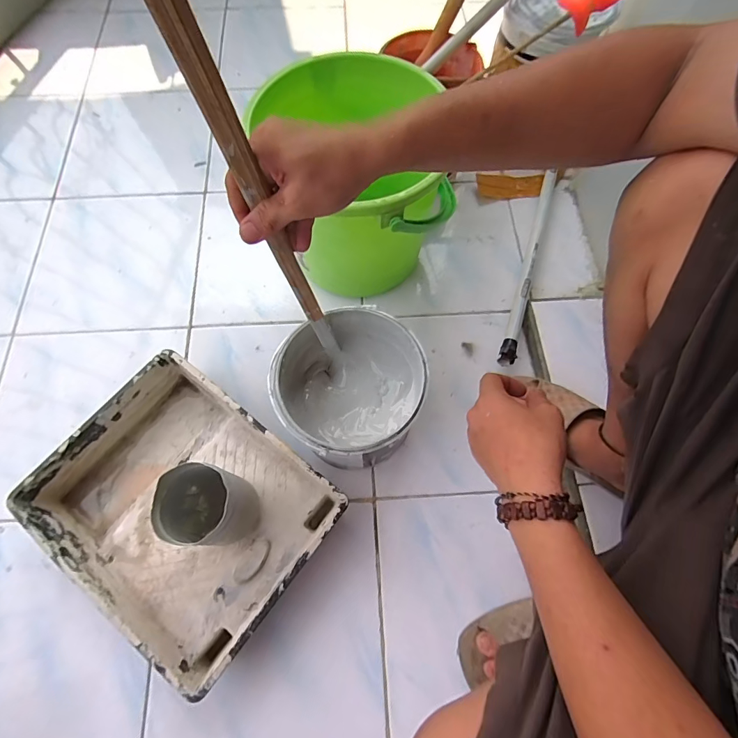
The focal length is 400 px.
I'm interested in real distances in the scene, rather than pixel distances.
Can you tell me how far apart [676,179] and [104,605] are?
2.288 feet

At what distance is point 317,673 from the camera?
50.6 centimetres

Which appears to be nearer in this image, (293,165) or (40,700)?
(293,165)

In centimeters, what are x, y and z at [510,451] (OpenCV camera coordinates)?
(10.8, 6.3, 30.3)

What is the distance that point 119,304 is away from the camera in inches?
27.81

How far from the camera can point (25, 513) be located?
51.6 centimetres

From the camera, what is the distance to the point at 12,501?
0.517 metres

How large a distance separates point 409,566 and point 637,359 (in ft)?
1.309

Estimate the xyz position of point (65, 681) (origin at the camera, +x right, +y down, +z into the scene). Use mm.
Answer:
(-396, 408, 516)

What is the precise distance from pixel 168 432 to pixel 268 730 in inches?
16.47

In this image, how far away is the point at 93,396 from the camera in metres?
0.659

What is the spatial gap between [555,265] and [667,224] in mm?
499

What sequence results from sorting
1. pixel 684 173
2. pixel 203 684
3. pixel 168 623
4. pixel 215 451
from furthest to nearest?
pixel 215 451
pixel 168 623
pixel 203 684
pixel 684 173

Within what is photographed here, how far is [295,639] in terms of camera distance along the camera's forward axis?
517 millimetres

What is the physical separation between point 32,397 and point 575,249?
3.284 ft

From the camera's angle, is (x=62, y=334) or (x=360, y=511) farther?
(x=62, y=334)

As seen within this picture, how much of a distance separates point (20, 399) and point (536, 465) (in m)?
0.794

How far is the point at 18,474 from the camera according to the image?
614 millimetres

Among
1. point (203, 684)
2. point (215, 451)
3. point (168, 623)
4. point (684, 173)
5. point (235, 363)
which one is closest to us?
point (684, 173)

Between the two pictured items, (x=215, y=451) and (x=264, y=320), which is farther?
(x=264, y=320)

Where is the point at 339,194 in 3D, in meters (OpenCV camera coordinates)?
(-0.021, -0.121, 0.273)

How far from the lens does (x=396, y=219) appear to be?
480mm

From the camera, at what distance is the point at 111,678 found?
51.4 centimetres
